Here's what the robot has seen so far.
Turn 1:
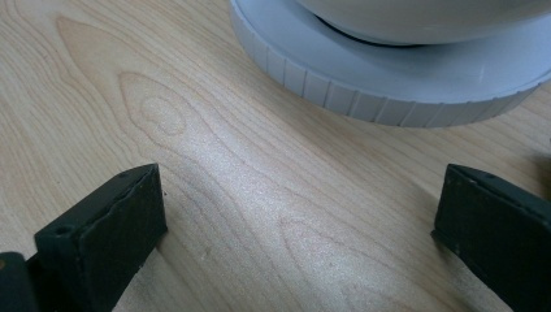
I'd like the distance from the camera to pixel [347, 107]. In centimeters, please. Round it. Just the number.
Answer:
11
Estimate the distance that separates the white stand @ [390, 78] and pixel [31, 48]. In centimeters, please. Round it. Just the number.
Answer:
16
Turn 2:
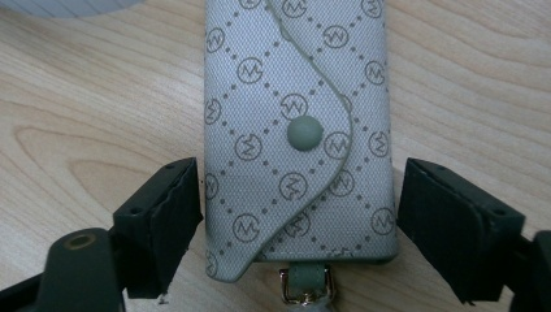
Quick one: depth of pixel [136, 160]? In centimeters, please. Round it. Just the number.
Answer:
11
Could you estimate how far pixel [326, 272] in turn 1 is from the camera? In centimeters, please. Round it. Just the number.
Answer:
9
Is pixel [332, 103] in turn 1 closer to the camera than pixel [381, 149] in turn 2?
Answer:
nope
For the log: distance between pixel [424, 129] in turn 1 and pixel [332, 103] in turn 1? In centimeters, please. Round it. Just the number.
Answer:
4
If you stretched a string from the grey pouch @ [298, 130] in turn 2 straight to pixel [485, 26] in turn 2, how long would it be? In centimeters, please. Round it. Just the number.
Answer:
10
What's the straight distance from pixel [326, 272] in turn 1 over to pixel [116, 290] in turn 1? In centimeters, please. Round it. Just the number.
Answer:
6
